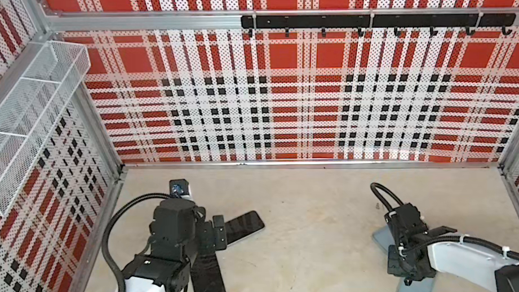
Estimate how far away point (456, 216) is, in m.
1.113
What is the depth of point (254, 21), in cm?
89.4
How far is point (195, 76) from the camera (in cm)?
105.3
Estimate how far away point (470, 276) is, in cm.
62.4
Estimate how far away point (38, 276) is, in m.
0.912
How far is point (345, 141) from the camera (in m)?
1.247
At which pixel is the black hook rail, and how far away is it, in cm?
(282, 21), 89.4 cm
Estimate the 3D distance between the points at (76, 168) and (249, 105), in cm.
48.1
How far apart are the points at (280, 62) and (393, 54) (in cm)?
27.8
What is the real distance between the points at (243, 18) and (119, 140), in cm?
54.6
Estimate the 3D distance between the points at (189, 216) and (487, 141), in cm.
94.1
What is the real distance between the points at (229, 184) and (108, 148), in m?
0.363
